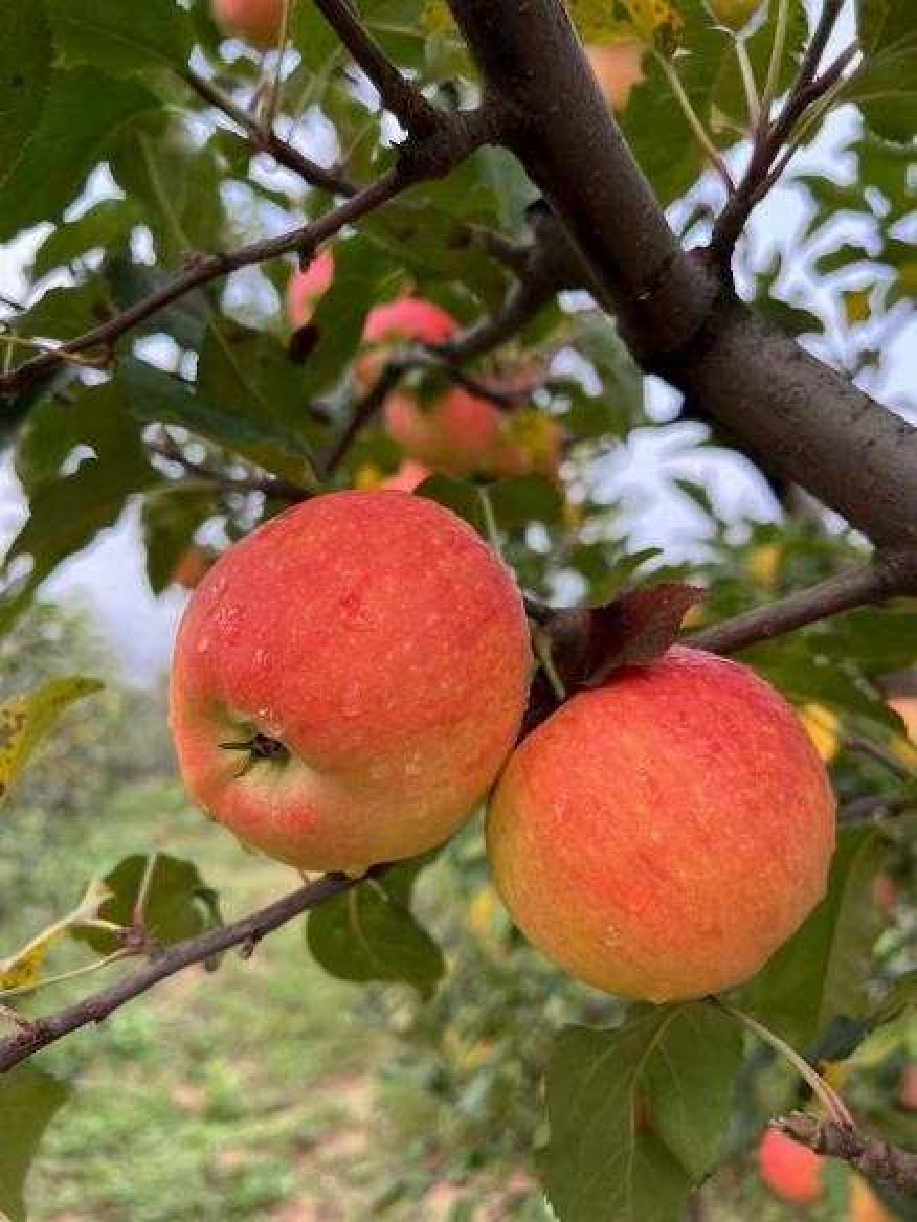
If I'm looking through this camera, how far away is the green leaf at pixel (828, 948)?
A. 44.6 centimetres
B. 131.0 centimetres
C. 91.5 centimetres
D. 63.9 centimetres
A
